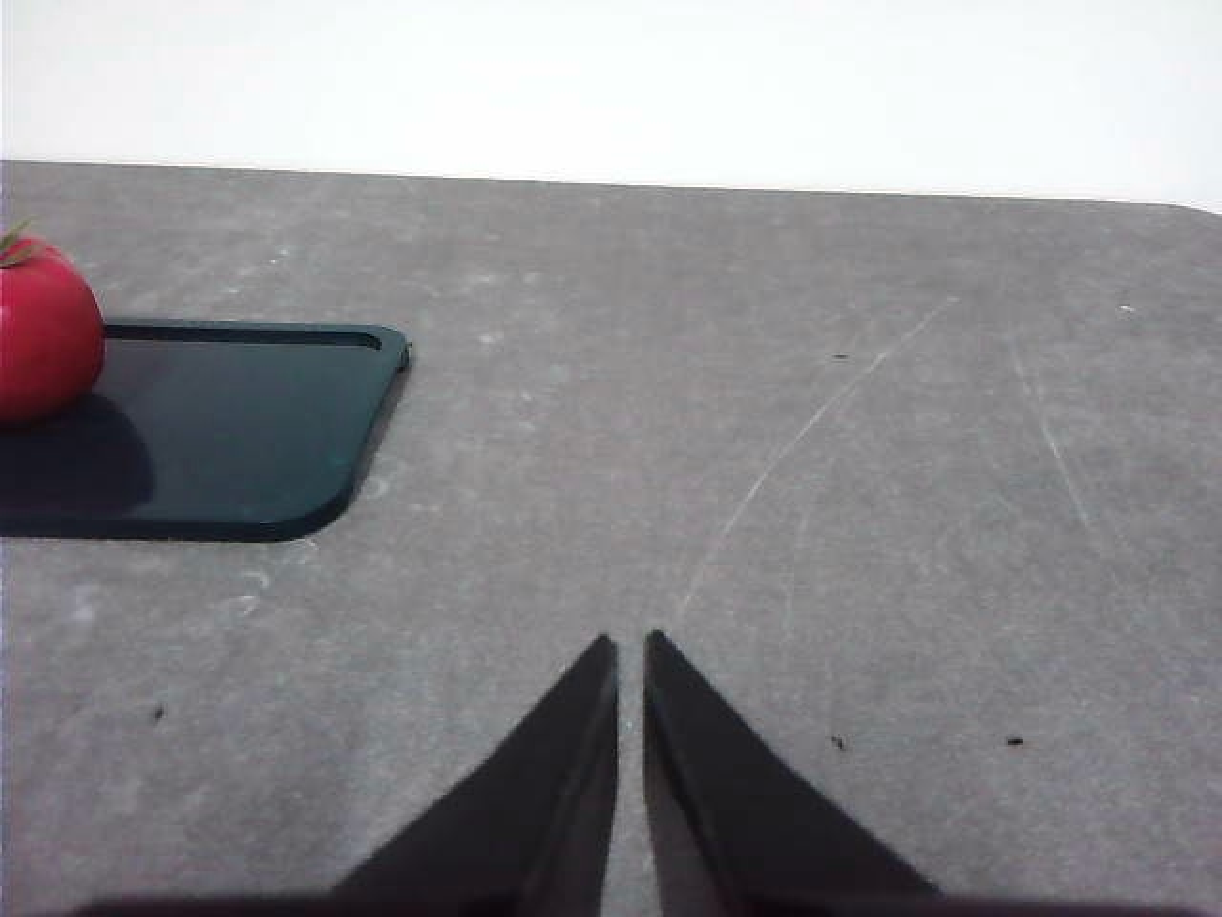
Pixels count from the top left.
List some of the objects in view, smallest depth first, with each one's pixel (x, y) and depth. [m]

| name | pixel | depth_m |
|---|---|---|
| red tomato | [52, 346] | 0.334 |
| dark green tray | [188, 430] | 0.359 |

